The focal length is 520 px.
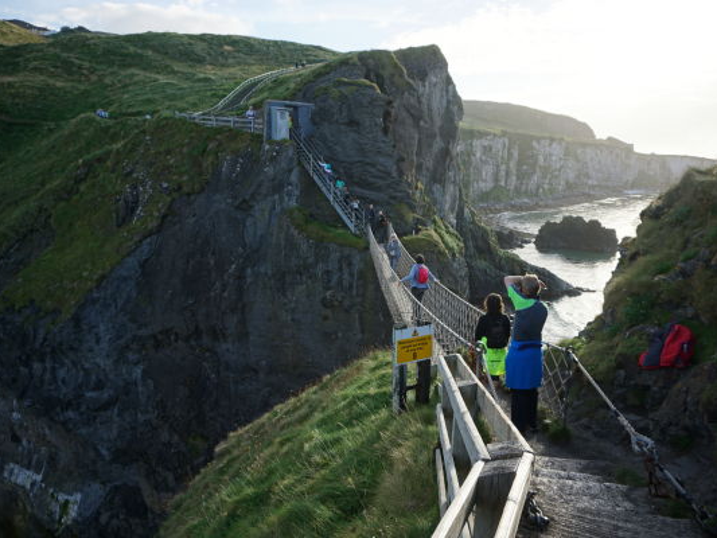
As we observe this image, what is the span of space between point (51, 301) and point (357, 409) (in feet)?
65.7

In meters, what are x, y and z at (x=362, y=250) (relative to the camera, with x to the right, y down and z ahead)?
(0.16, -0.73, 20.71)

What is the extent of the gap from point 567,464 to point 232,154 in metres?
21.3

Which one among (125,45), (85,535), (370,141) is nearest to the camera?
(85,535)

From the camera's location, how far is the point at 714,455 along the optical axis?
561 cm

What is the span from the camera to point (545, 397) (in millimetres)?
8497

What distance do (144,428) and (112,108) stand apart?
100 feet

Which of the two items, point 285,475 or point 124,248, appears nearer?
point 285,475

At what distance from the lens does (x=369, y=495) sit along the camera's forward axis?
18.6ft

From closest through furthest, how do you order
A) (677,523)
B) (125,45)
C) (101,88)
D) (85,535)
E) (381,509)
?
(677,523)
(381,509)
(85,535)
(101,88)
(125,45)

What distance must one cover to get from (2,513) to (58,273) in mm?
10962

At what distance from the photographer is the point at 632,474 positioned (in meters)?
5.30

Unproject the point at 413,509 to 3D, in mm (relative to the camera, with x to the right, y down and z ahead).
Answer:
(501, 2182, 4720)

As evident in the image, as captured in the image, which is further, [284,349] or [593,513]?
[284,349]

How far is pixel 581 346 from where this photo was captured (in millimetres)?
9570

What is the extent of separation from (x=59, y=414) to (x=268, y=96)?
20.0 metres

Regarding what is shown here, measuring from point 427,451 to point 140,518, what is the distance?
21620 millimetres

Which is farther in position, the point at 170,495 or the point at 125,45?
the point at 125,45

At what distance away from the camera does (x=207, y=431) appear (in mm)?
23158

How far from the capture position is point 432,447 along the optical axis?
555 centimetres

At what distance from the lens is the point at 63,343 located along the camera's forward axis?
74.2ft

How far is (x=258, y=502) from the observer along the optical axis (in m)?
7.71

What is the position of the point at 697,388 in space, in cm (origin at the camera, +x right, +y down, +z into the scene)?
(426, 150, 657)
